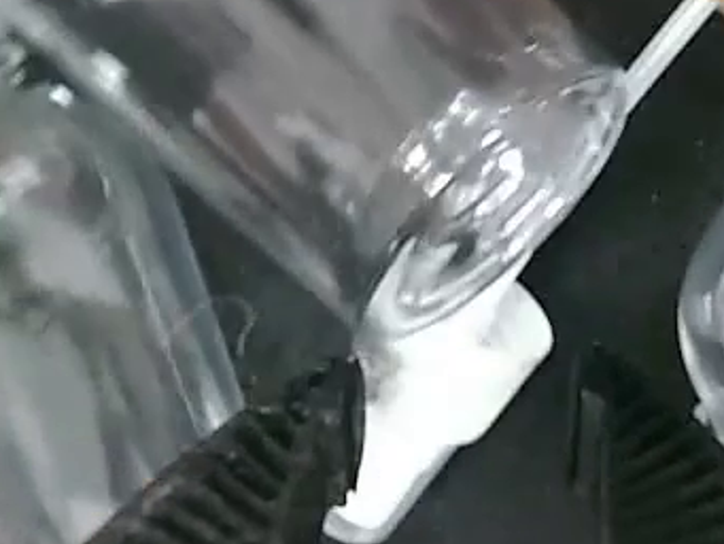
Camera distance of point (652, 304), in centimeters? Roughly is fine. Depth: 13 centimeters.
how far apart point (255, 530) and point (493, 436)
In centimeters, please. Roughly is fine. About 6 centimeters apart.
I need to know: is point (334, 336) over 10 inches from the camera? No
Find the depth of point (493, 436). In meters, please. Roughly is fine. 0.15 meters or so.
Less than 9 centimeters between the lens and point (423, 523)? No
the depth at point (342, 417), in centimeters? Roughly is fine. The camera is 12 centimeters from point (342, 417).
